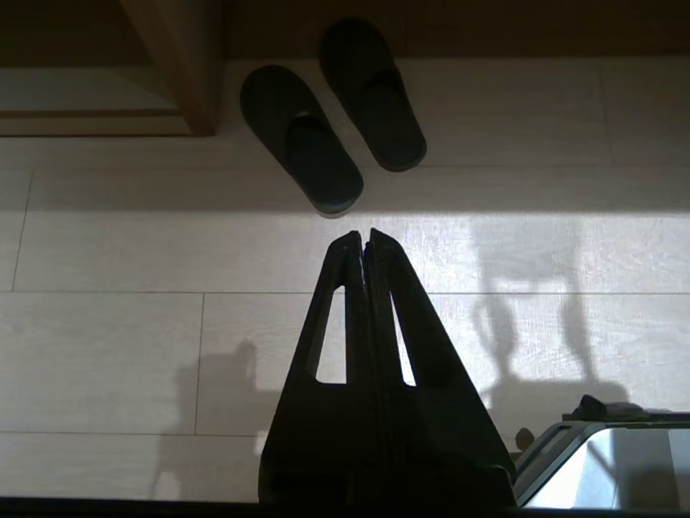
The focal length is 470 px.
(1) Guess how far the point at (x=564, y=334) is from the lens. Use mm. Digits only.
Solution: 667
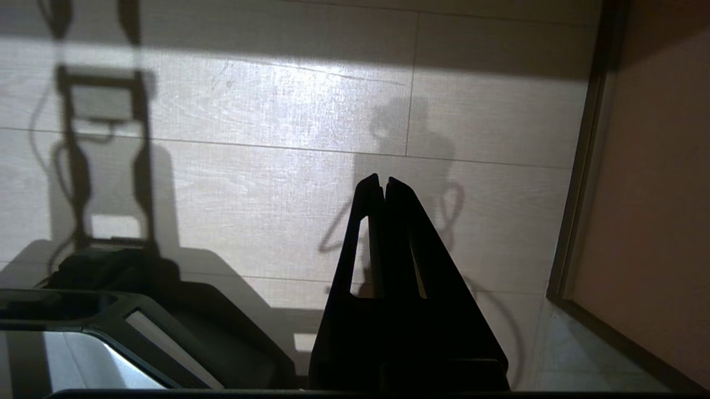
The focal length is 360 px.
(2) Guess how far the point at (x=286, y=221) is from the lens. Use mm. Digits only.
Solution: 530
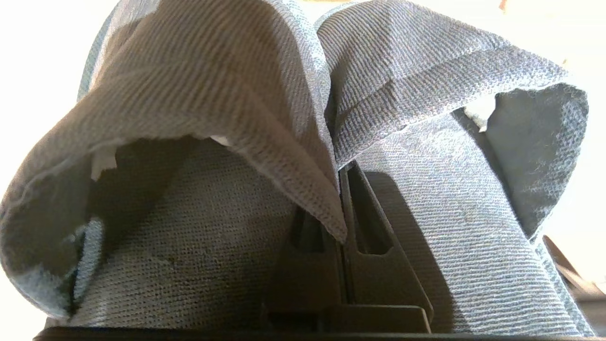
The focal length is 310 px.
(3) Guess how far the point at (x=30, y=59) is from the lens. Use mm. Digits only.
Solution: 341
